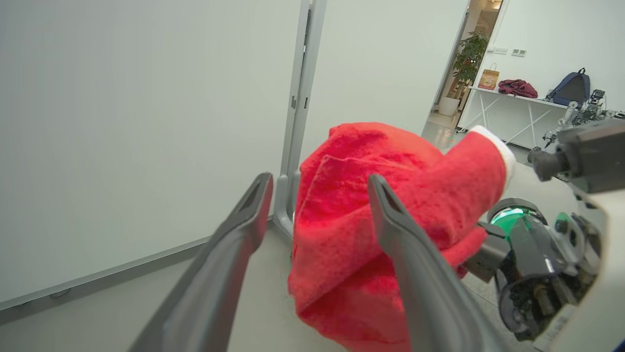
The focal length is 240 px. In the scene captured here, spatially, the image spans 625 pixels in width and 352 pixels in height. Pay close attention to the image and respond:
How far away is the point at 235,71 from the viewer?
0.57 meters

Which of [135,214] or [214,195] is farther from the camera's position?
[214,195]

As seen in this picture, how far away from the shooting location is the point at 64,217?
1.567 feet

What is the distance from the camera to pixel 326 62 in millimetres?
735

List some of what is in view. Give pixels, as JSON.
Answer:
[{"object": "garment", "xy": [342, 230]}]

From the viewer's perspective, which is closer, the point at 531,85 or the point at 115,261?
the point at 115,261

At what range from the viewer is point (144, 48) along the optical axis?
43.7 centimetres

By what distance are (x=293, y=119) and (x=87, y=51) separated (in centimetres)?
50.3

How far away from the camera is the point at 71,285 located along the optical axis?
0.55 metres

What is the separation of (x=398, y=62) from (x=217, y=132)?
2.606ft

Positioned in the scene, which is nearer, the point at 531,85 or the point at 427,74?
the point at 427,74

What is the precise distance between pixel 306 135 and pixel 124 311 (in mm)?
710

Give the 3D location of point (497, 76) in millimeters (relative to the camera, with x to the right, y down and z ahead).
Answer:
(2707, -1599, 3363)

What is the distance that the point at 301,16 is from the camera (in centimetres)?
60.9

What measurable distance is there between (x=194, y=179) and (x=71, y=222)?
0.886 feet

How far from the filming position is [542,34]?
2.87m

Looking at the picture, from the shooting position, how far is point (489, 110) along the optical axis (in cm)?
353.4

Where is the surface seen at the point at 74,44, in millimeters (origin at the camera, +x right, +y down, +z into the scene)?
(-401, -238, 371)
